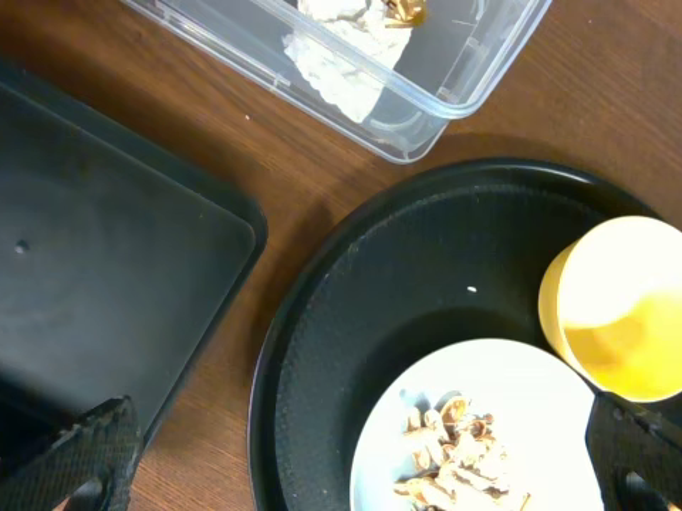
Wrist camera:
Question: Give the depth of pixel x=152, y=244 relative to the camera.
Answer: 0.307 m

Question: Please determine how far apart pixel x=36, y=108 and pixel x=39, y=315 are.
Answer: 0.133 m

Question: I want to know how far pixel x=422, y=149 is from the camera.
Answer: 0.331 m

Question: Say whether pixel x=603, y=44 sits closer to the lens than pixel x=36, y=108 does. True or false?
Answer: false

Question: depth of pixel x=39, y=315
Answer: 0.297 m

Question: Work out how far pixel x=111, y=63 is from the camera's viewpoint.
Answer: 0.318 m

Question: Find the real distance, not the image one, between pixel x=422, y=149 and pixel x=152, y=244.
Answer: 0.196 m

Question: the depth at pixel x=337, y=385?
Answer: 0.310 m

